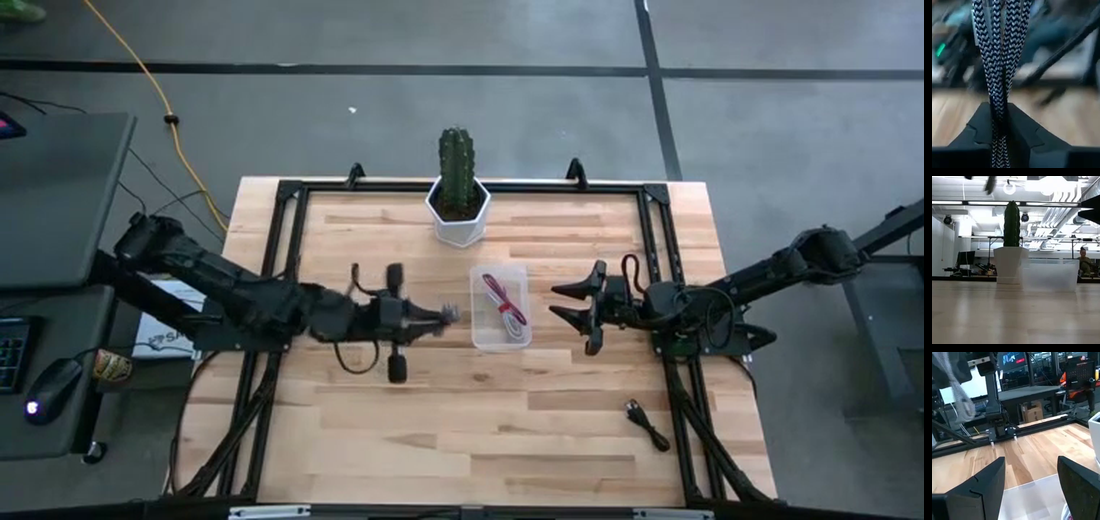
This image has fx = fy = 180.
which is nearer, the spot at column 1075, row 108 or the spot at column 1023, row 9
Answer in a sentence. The spot at column 1023, row 9 sits closer.
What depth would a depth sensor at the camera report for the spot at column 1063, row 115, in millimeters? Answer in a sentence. It's roughly 542 mm from the lens.
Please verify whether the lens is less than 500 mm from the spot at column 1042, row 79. no
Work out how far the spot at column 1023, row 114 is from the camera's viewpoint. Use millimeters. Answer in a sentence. I'd estimate 90 mm.
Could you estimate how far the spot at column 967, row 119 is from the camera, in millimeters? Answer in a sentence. It's 519 mm away.
